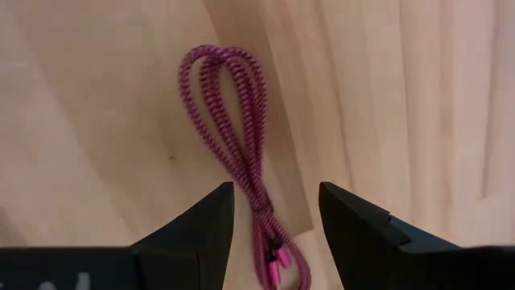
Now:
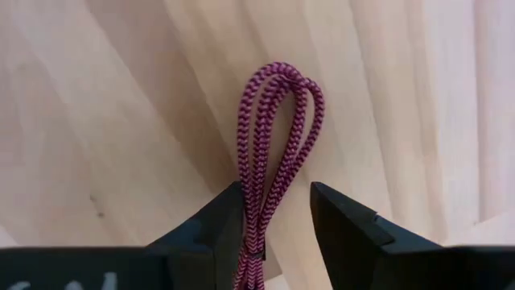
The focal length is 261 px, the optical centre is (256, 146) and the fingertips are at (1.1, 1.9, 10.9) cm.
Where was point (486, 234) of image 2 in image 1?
[487, 210]
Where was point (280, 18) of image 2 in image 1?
out of view
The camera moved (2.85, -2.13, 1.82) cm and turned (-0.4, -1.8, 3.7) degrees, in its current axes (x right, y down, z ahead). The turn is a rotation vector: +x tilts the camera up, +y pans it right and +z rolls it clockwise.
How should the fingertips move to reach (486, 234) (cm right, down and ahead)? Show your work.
Same point in image 1: (487, 210)
Lens distortion: small
Corrected for the turn = (487, 210) rotated by (0.4, 1.8, -3.7) degrees = (505, 194)
Shift in y = 194 − 234 = -40 px
Pixels from centre = 194 − 146 = 48 px
Depth = (focal length × move down − pixels from centre × move ahead) / shift = (261 × (-2.13) − 48 × 1.82) / (-40) = (-555.93 − 87.36) / (-40) = -643.29 / (-40) = 16.1 cm
Right of the camera ≈ 14.4 cm
Down from the camera ≈ 5.5 cm
From the fingertips = (right, down, depth) − fingertips = (14.4, 5.5, 16.1) − (1.1, 1.9, 10.9) = (13.3, 3.6, 5.2) cm
Between the fingers? no
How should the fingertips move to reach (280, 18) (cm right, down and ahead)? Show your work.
Same point in image 1: out of view, so can't triangulate
Estimated depth ≈ 9.8 cm
Right of the camera = (x − centre x) × depth / focal length = (280 − 256) × 9.8 / 261 = 0.9 cm
Down from the camera = (y − centre y) × depth / focal length = (18 − 146) × 9.8 / 261 = -4.8 cm
From the fingertips = (right, down, depth) − fingertips = (0.9, -4.8, 9.8) − (1.1, 1.9, 10.9) = (-0.2, -6.7, -1.1) cm
Between the fingers? no
